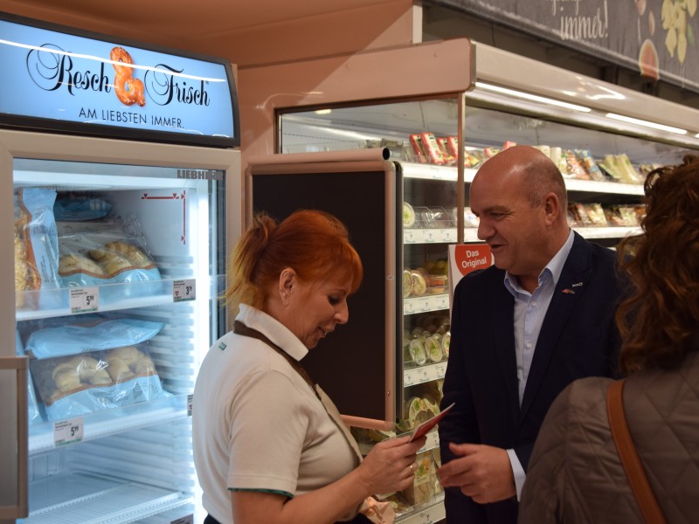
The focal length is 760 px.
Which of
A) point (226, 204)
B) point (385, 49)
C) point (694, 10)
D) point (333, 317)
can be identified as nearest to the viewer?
point (333, 317)

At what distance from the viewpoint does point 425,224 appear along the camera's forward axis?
3440mm

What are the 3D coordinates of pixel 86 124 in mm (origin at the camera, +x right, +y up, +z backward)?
(-792, 415, -2318)

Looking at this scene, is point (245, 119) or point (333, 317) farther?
point (245, 119)

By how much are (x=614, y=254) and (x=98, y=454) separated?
2.04 meters

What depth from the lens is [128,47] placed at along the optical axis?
2.48 meters

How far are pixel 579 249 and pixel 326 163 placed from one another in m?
1.19

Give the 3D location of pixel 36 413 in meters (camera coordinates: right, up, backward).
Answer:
(-1.03, -0.50, -2.53)

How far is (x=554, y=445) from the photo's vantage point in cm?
127

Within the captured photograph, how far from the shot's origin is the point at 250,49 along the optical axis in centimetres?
406

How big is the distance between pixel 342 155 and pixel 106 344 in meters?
1.13

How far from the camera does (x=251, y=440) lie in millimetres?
1667

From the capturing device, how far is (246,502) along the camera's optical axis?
1.66 m

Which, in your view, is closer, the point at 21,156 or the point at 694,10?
the point at 21,156

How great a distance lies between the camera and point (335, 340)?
3.09 meters

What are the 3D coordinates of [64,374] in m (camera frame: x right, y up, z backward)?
(-0.97, -0.38, -2.61)

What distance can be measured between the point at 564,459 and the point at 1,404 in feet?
5.18

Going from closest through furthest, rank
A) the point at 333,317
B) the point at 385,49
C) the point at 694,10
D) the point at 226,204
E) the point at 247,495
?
the point at 247,495, the point at 333,317, the point at 226,204, the point at 385,49, the point at 694,10

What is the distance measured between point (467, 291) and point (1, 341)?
4.54ft

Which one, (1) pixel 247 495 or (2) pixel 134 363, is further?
(2) pixel 134 363

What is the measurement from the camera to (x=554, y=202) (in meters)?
2.35

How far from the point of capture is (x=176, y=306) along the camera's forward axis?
2940mm

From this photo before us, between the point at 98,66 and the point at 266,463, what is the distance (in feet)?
4.60
